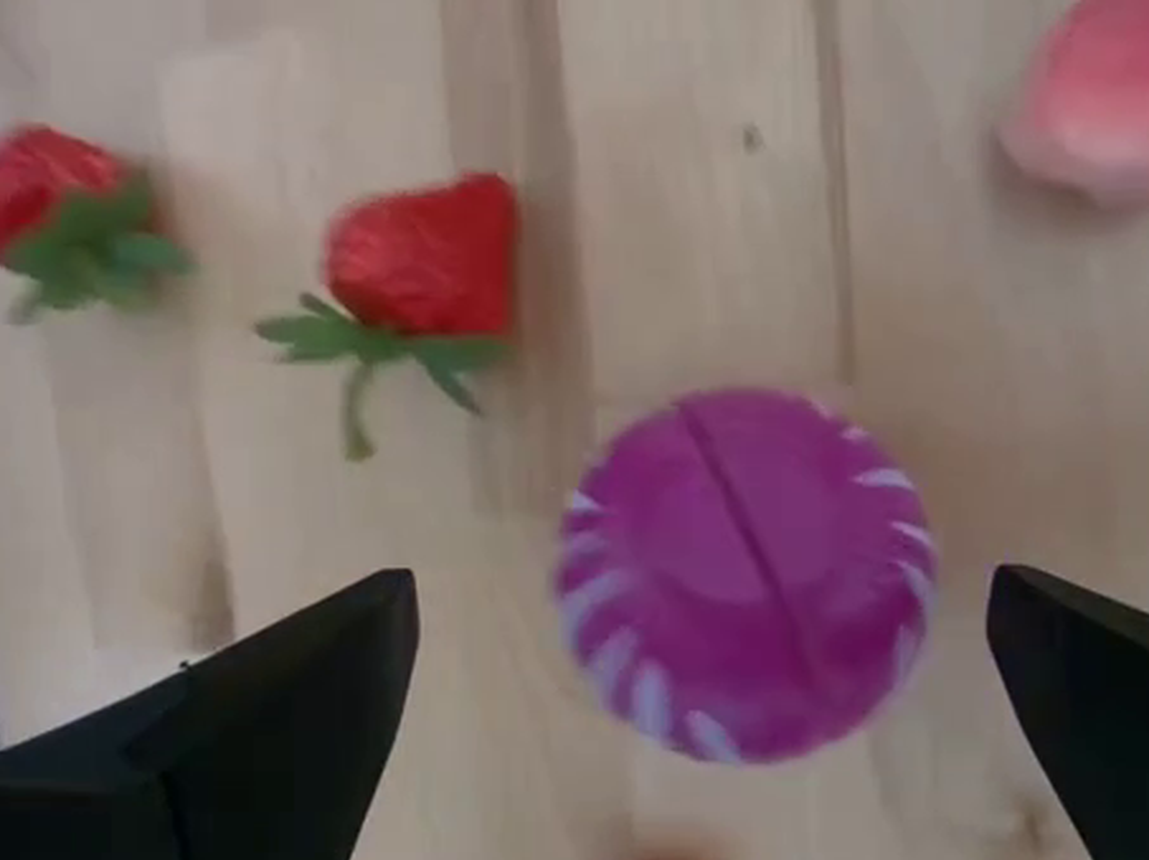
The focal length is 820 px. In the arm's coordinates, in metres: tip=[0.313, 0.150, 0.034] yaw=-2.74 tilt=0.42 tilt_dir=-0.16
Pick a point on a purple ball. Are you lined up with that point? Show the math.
Purple ball: pixel (746, 572)
Where the gripper would land: (701, 600)
Offset right in the image ≈ 0.008 m
Offset up in the image ≈ 0.006 m
Image right, in the arm's axes = (cos(yaw), sin(yaw)) = (cos(-2.74), sin(-2.74)) = (-0.920, -0.391)
Image up, in the arm's axes = (-sin(yaw), cos(yaw)) = (0.391, -0.920)
Move = offset right · image right + offset up · image up = 0.008 · (-0.920, -0.391) + 0.006 · (0.391, -0.920) = (-0.005, -0.009) m
Target = tip + move = (0.313, 0.150) + (-0.005, -0.009) = (0.308, 0.141) m
Distance to move = √((-0.005)² + (-0.009)²) = 0.010 m
Lined up (within 0.02 m)? 0.010 < 0.02, so yes
